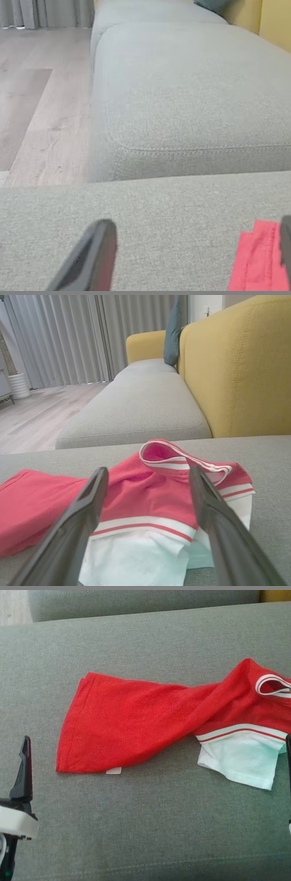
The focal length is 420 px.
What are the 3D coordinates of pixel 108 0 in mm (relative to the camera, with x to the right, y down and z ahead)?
(-194, -782, 2408)

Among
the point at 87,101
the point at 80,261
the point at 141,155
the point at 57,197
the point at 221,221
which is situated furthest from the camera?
the point at 87,101

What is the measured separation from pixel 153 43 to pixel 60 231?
2.863 ft

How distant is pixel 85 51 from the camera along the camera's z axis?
2.89m

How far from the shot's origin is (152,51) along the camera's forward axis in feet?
3.55

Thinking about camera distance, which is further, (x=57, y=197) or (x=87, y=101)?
(x=87, y=101)

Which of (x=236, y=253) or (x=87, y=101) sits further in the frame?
(x=87, y=101)

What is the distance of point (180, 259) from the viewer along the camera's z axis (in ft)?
1.03

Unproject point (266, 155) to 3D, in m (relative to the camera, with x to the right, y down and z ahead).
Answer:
(0.186, 0.015, 0.630)

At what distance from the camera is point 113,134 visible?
679 millimetres

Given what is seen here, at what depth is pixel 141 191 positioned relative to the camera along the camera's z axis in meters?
0.43

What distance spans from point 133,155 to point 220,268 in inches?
13.57

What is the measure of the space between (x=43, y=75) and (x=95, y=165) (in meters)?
1.73

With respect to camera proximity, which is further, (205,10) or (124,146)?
(205,10)

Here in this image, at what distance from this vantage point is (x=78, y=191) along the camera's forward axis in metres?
0.44

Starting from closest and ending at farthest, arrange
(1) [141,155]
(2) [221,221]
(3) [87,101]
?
(2) [221,221] < (1) [141,155] < (3) [87,101]

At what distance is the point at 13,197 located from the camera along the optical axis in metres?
0.44

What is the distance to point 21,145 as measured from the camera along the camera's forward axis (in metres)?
1.48

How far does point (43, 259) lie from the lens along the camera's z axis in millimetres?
327

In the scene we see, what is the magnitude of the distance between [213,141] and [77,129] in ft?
3.43

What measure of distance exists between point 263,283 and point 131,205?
0.17m

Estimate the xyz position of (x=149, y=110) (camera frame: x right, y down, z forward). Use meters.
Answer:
(0.008, -0.058, 0.710)

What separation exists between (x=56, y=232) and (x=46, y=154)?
1.06m
